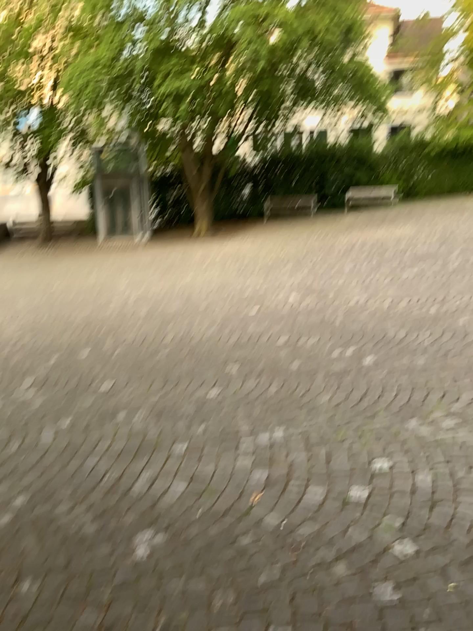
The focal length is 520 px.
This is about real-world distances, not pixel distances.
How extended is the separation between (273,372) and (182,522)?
2089 millimetres

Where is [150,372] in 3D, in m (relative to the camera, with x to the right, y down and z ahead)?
(-0.80, 0.54, 4.84)

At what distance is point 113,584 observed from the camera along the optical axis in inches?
88.9

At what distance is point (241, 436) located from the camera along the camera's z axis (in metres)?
3.41

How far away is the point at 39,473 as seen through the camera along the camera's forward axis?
3197 millimetres

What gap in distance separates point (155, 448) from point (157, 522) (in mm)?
762

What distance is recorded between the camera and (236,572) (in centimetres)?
226

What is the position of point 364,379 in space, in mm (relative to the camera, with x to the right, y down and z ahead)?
(1011, 524, 4176)

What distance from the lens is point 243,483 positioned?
2.88 metres

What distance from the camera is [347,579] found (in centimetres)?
215

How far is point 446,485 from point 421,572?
2.08 ft

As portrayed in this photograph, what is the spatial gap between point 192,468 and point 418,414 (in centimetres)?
154

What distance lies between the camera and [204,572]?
2281mm

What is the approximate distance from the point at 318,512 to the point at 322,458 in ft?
1.64

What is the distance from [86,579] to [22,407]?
2.30 metres

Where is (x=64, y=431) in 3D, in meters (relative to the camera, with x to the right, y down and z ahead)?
(-1.23, 0.84, 3.73)

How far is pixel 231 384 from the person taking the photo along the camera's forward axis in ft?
14.3

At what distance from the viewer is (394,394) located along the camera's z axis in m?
3.84
